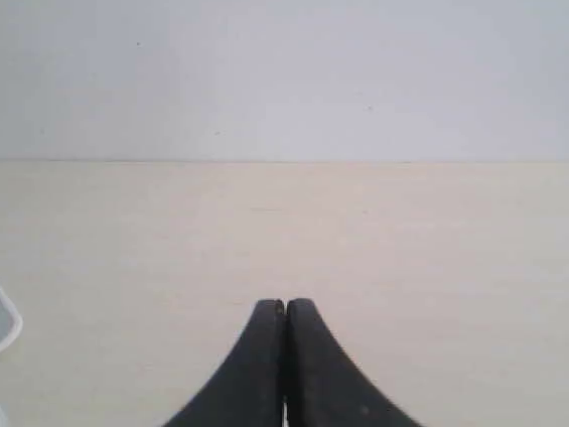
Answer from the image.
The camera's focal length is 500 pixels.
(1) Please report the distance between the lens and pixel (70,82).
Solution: Roughly 0.693 m.
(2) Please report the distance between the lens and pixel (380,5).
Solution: Roughly 0.631 m.
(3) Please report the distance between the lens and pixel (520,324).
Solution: Roughly 0.451 m.
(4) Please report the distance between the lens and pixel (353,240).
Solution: Roughly 0.567 m.
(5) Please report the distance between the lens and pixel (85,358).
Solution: Roughly 0.420 m.
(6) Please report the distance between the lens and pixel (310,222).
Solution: Roughly 0.601 m.
